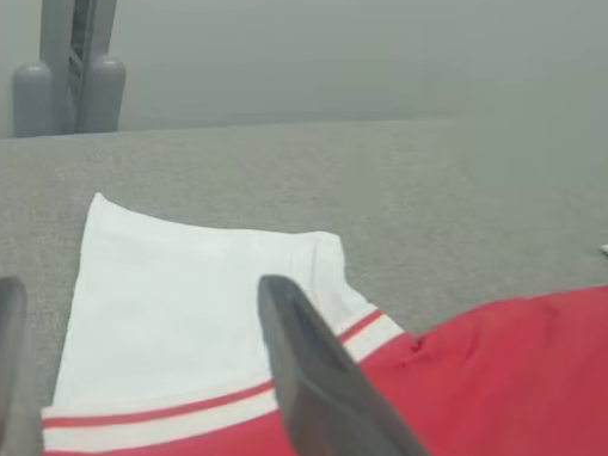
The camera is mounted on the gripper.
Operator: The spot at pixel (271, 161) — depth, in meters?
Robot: Depth: 0.366 m.
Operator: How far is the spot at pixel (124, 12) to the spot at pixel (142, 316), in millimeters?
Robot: About 404 mm, straight-line.
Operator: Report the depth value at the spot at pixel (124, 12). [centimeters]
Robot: 54.6 cm from the camera.
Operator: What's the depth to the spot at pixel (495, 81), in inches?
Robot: Its depth is about 34.5 in.
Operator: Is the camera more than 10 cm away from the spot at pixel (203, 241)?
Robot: Yes
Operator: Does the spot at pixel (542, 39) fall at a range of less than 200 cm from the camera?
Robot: Yes
